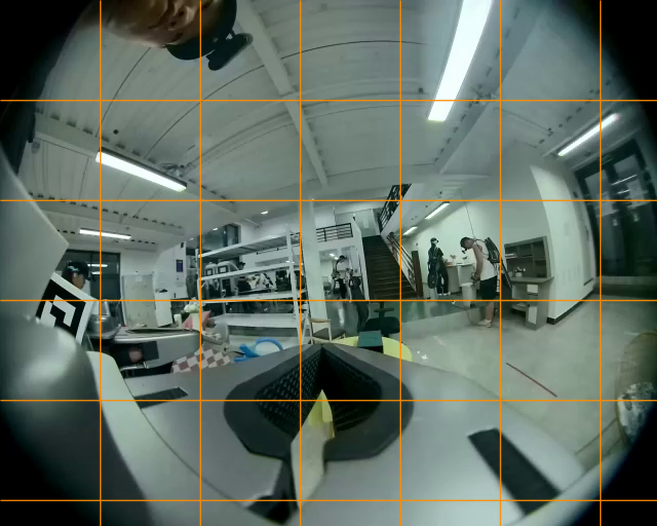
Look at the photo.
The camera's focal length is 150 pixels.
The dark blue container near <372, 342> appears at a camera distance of 0.8 m.
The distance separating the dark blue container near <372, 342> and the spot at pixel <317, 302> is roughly 1.5 m.
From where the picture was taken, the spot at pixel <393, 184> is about 2.2 m away.
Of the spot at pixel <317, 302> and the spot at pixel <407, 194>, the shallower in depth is the spot at pixel <317, 302>.
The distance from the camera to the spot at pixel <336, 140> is 1.6 m.
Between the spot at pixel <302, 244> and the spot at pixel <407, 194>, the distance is 2.9 m.
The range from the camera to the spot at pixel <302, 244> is 2.4 m.
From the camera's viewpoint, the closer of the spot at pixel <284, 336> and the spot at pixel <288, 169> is the spot at pixel <288, 169>.
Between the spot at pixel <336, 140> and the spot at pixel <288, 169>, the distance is 0.8 m.
